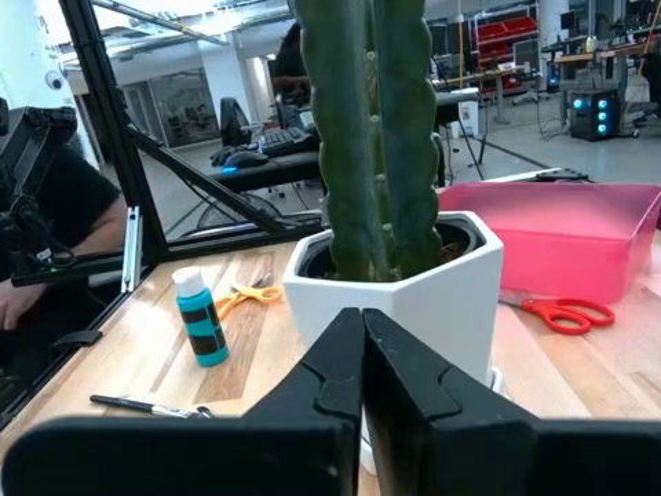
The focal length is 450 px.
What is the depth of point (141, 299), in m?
0.645
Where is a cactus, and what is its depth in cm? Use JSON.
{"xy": [366, 40], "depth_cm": 22.7}
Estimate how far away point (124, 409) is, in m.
0.408
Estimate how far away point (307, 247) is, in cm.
32.5
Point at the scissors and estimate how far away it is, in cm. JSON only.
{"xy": [557, 310], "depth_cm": 41.9}
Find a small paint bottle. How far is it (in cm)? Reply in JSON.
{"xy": [196, 302], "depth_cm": 43.4}
